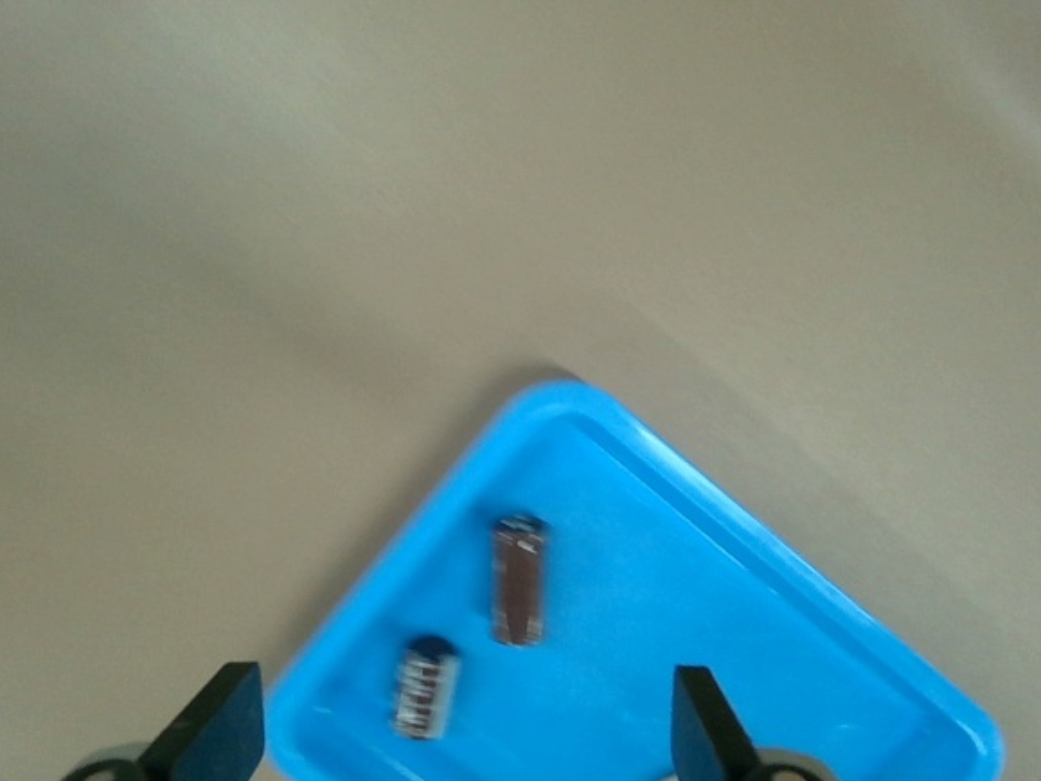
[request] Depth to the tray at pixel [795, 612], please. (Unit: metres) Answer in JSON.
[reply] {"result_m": 0.378}
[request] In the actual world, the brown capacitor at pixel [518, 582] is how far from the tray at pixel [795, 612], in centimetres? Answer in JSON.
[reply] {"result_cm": 15.7}
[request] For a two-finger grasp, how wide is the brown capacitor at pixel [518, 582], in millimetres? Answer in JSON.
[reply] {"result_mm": 26}
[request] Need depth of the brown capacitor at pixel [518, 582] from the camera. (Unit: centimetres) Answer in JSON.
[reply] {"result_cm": 34.5}
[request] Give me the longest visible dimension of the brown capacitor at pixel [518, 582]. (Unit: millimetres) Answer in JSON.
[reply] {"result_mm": 66}
